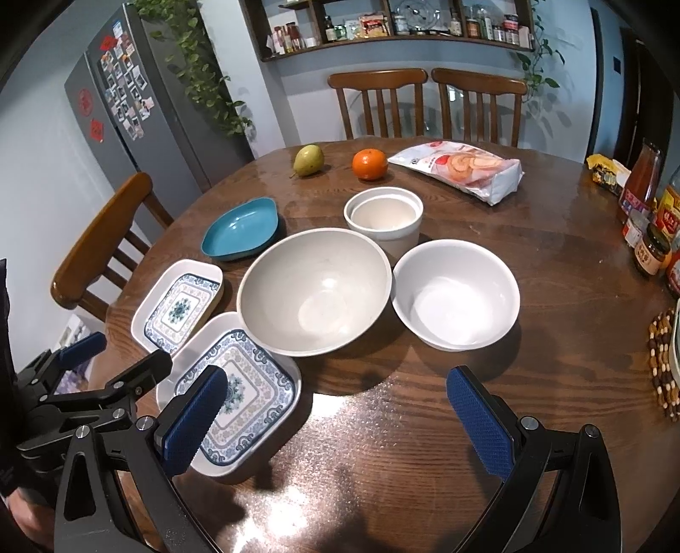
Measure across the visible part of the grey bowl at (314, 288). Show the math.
Real size ≈ 13.8 cm
Opposite edges: (243, 323), (388, 260)
Size in the image = √((388 − 243)² + (323 − 260)²) = 158 px
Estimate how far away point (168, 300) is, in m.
0.336
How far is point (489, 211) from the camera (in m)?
0.326
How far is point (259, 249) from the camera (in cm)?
33.9
